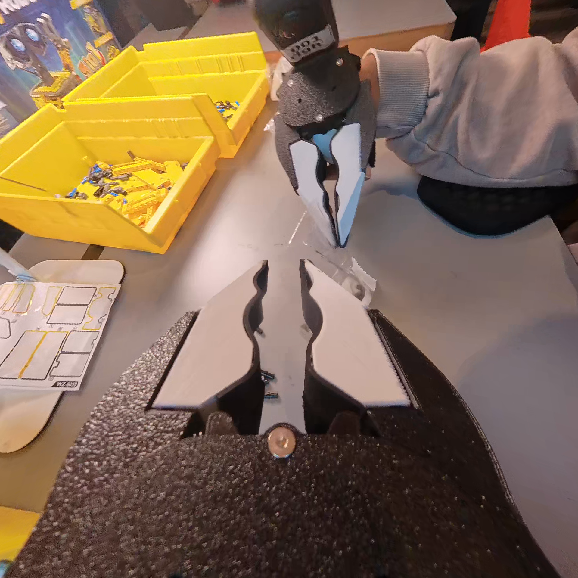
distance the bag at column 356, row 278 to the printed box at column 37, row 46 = 59.8 cm
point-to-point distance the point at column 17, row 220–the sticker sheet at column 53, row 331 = 19.3 cm
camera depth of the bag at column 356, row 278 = 25.6 cm
